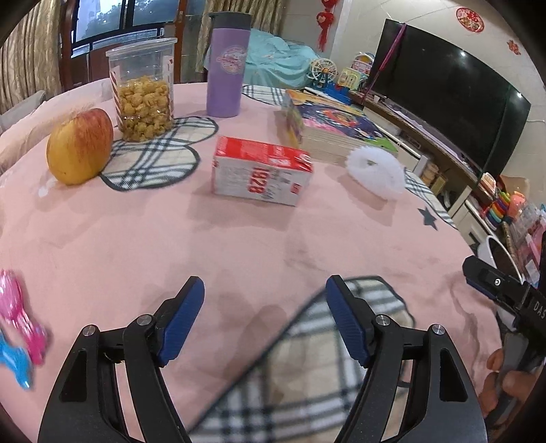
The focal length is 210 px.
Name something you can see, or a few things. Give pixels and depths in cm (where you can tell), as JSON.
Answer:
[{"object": "picture-book box", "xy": [334, 132], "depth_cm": 25.5}, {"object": "purple tumbler", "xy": [224, 64], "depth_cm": 25.5}, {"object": "apple", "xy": [80, 144]}]

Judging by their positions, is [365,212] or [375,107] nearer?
[365,212]

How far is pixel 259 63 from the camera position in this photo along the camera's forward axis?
4.555 feet

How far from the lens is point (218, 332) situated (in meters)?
0.117

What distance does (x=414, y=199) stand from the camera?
265mm

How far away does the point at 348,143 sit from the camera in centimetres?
26.5

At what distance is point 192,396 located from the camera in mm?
86

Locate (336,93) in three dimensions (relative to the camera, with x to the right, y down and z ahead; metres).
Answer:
(0.599, -1.069, 1.407)

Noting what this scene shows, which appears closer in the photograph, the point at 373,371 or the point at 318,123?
the point at 373,371

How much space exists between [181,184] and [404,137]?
4.951 ft

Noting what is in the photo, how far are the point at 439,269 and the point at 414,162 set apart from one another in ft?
4.041

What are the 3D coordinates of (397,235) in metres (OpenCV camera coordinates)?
(0.154, 0.013, 0.207)

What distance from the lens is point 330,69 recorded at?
139.8 cm

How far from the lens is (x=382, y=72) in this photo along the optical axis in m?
1.036

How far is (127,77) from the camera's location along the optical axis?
7.22 inches

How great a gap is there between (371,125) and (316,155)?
0.168 m

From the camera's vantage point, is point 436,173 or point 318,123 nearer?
point 318,123

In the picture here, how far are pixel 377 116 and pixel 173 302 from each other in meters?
1.592
